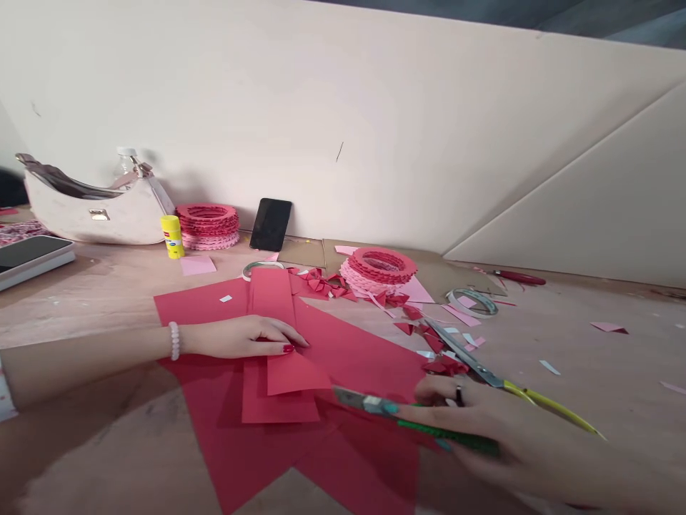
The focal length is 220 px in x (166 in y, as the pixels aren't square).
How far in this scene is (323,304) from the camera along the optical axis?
0.39 metres

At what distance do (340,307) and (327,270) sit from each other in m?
0.13

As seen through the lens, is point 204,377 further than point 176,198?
No

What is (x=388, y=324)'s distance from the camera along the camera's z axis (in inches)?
15.65

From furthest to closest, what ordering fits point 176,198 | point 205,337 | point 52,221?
1. point 176,198
2. point 52,221
3. point 205,337

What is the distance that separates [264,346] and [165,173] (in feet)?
1.71

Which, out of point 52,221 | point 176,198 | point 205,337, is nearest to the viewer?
point 205,337

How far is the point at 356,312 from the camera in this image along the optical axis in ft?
1.32

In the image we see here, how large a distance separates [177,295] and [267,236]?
0.26m

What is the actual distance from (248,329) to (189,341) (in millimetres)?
63

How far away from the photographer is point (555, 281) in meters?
0.78

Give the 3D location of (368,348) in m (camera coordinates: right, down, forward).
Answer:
(0.032, 0.170, 0.338)

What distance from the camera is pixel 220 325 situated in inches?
8.97

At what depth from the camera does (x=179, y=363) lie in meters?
0.23

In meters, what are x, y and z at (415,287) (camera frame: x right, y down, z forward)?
(0.143, 0.082, 0.523)

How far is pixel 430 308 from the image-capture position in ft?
1.57

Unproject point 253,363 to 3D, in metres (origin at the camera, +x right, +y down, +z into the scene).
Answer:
(-0.105, 0.166, 0.248)

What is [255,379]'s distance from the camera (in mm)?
227

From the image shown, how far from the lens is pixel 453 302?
1.686 ft

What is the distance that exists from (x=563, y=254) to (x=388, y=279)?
67.3 centimetres

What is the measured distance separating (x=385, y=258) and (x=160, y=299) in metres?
0.43

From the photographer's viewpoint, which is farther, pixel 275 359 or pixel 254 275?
pixel 254 275

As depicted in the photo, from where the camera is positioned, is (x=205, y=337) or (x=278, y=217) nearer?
(x=205, y=337)
